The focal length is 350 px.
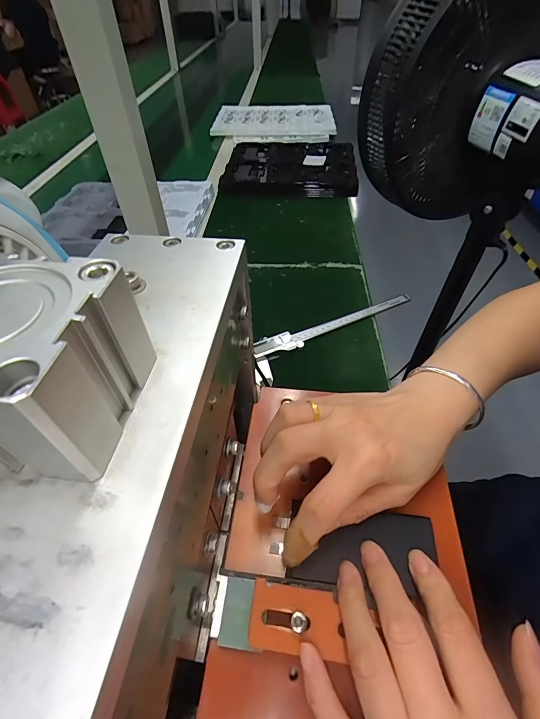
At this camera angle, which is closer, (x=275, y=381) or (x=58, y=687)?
(x=58, y=687)

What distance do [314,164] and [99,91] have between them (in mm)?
617

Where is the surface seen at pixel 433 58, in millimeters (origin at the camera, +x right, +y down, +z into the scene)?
(211, -388, 449)

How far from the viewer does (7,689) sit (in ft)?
0.235

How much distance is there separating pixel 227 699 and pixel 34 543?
0.147 m

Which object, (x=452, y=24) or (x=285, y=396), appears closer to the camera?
(x=285, y=396)

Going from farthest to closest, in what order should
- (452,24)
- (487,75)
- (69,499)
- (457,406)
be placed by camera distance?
(487,75) → (452,24) → (457,406) → (69,499)

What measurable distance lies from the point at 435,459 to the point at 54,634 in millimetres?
200

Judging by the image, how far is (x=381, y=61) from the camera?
0.451 metres

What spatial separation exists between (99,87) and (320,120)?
96.7cm

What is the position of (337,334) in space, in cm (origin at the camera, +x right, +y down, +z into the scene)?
(9.4, -3.6, 48.7)

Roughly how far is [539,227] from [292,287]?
5.514 ft

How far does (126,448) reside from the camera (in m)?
0.108

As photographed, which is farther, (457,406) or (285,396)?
(285,396)

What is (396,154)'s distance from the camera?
51.3 centimetres

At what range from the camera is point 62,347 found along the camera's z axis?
81 mm

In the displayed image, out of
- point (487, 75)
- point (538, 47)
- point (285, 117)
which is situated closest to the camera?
point (487, 75)

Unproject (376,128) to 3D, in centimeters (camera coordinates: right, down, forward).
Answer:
(14.9, -32.4, 48.8)

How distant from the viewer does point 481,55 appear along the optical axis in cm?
49.6

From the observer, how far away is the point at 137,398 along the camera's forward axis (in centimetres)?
12.1

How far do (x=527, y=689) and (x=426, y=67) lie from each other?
23.93 inches

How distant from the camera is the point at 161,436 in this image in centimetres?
11.1

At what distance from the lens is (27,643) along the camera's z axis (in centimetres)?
7.6
